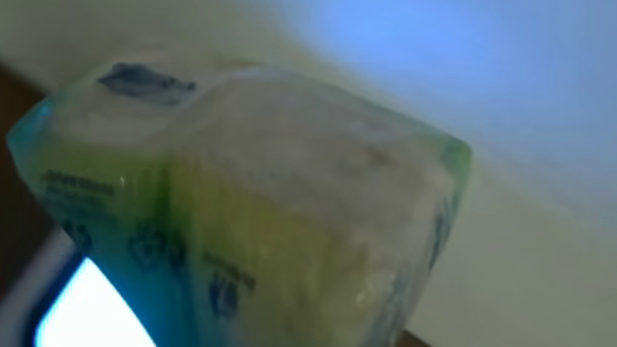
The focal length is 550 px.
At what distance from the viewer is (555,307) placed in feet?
0.801

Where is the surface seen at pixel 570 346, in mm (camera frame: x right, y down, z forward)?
(117, 77, 257)

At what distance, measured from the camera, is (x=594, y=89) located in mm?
173

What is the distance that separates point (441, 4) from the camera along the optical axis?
0.562 feet

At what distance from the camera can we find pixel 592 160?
0.621 ft

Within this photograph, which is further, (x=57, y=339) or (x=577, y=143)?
(x=577, y=143)

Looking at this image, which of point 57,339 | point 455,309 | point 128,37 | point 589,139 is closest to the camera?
point 57,339

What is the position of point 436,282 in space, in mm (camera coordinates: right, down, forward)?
(59, 51, 262)

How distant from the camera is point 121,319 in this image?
0.518 ft

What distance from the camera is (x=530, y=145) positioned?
7.64 inches

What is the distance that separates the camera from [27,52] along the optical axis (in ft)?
0.859

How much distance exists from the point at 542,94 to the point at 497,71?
16mm

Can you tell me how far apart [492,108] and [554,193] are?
0.042 meters

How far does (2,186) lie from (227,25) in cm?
12.3

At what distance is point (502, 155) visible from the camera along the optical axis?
0.661ft

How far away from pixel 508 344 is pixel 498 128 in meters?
0.129

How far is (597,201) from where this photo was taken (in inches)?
7.87

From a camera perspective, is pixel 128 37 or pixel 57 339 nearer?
pixel 57 339

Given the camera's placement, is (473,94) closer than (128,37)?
Yes

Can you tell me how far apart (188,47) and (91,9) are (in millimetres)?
48

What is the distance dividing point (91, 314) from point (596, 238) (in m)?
0.179

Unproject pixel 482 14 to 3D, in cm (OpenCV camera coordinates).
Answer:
(5.3, -4.9, 16.9)

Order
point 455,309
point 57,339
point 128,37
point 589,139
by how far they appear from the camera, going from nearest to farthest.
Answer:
point 57,339 < point 589,139 < point 128,37 < point 455,309
